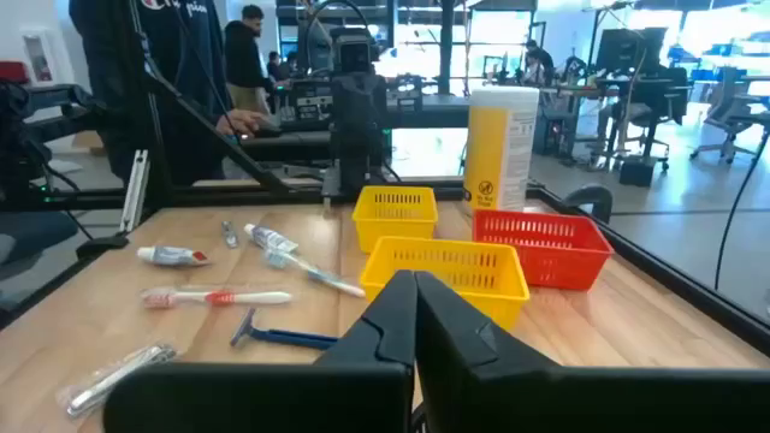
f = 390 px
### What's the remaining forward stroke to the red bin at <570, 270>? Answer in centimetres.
29.5

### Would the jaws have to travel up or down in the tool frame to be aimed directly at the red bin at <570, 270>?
down

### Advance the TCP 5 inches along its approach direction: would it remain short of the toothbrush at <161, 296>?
Yes

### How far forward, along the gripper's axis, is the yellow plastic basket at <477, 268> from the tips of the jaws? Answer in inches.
11.4

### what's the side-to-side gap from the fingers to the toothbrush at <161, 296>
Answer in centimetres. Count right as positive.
-25.1

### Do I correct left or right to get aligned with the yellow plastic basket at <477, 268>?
right

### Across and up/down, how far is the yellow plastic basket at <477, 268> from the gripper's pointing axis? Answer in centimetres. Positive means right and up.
9.4, -14.8

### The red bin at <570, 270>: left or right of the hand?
right

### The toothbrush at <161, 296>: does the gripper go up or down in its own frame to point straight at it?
down

